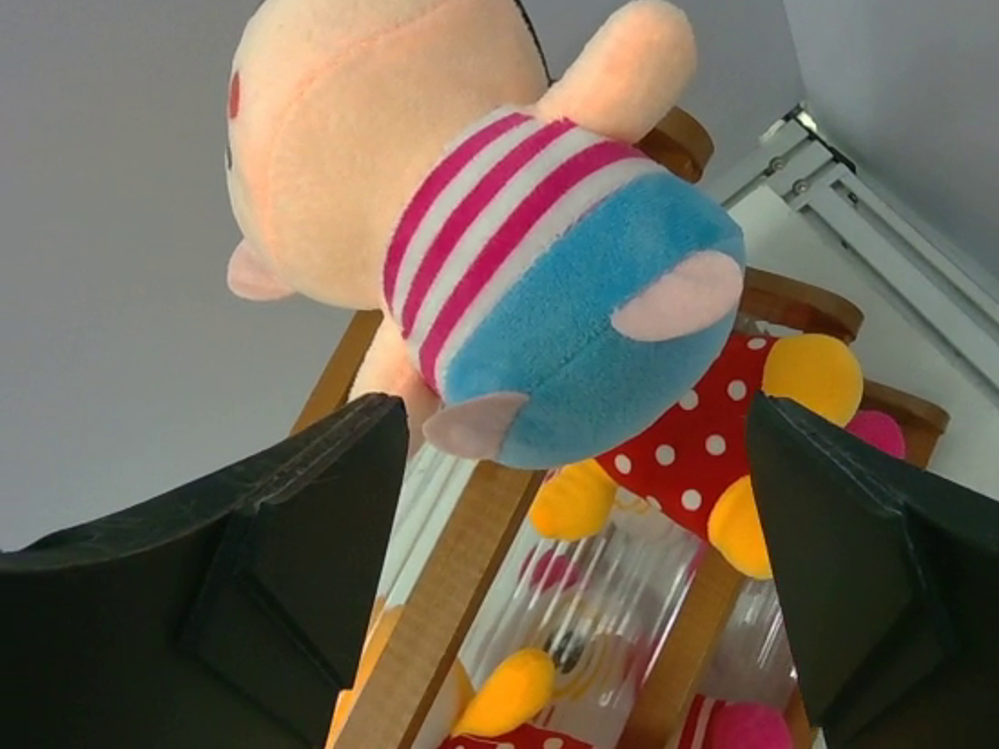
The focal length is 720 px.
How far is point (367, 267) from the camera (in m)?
0.191
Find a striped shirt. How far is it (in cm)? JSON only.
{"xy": [521, 176], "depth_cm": 16.3}
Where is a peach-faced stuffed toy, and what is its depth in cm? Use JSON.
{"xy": [412, 169], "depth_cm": 17.7}
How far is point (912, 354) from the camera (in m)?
0.470
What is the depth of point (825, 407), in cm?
26.5
